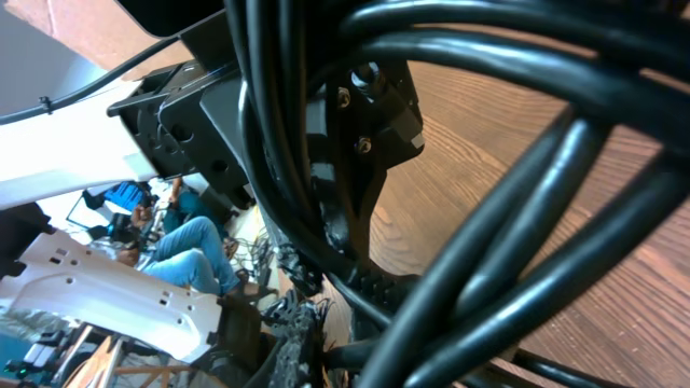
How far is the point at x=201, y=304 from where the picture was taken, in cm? 40.8 cm
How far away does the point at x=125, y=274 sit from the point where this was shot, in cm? 37.3 cm
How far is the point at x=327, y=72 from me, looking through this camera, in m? 0.082 m
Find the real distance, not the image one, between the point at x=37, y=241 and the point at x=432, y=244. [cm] 42.0 cm
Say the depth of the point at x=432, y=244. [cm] 44.7 cm
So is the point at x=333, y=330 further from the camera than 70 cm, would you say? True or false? false
